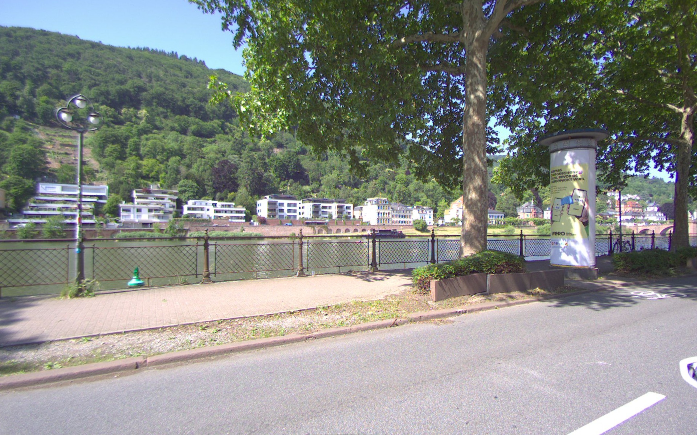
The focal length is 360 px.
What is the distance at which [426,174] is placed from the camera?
59.8 feet

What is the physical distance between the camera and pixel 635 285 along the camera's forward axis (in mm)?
9315

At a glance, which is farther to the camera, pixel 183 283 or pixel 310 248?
pixel 310 248

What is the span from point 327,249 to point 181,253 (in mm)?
3930

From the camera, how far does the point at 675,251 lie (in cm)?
1419

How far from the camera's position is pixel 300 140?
33.8 feet

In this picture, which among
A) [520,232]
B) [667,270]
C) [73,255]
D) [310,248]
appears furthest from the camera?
[520,232]

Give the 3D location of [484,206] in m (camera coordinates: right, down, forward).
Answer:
(3.38, -0.33, 9.06)

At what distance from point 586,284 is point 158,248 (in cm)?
1085

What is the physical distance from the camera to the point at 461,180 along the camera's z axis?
9.08 m

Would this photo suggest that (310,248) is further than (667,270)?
No

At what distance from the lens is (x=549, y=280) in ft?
30.1

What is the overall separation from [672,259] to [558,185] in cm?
773

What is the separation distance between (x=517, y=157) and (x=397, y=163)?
25.9ft

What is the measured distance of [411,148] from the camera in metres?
17.3

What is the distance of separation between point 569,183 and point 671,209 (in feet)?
29.9

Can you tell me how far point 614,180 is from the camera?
18.6 m

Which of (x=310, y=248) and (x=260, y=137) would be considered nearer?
(x=260, y=137)

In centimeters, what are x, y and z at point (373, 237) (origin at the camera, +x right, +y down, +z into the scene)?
(71, 54, 1133)

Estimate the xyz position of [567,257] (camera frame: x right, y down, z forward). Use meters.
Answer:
(6.55, 1.08, 10.82)

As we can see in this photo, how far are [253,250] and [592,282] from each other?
9156mm

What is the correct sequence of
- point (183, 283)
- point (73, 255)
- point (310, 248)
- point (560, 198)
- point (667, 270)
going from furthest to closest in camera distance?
point (667, 270) → point (560, 198) → point (310, 248) → point (183, 283) → point (73, 255)

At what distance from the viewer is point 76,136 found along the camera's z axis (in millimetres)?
7144
